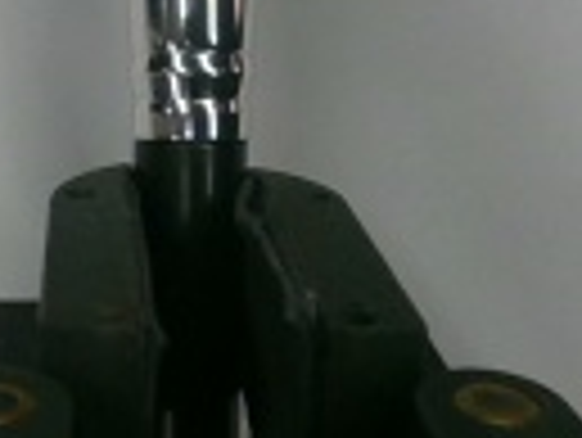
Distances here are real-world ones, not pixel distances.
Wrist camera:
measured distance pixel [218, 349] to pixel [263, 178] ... 17 millimeters
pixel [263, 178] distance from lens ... 93 millimeters
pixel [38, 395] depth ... 67 millimeters
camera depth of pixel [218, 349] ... 89 millimeters
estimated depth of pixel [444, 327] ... 140 millimeters
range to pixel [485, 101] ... 143 millimeters
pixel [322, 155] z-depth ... 136 millimeters
